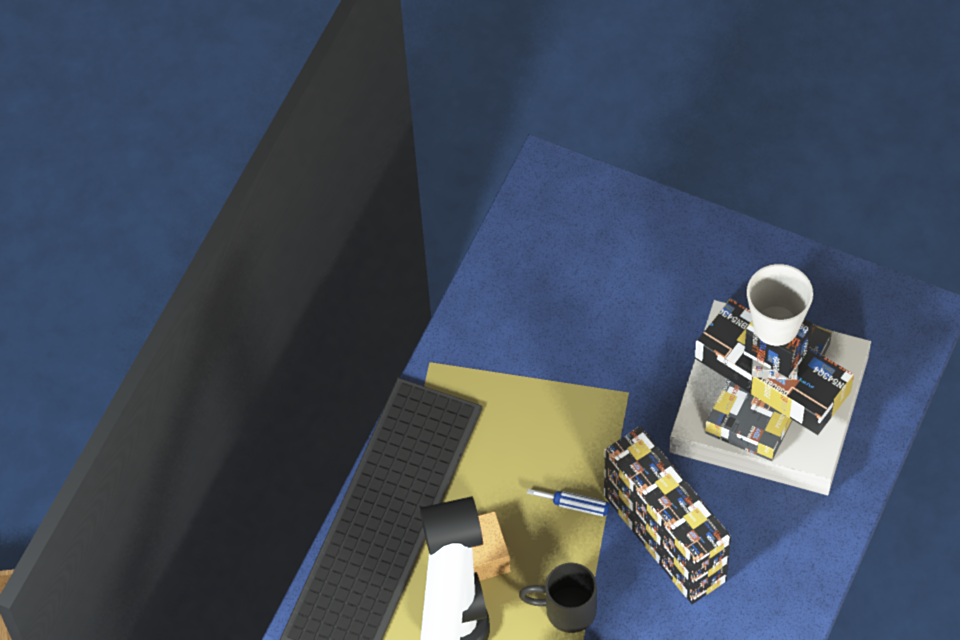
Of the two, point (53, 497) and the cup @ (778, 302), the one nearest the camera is the cup @ (778, 302).
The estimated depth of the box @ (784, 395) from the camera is 4.15 m.
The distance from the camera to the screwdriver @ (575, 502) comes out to 4.22 m.
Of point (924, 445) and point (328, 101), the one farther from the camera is point (924, 445).
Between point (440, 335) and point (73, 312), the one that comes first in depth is point (440, 335).
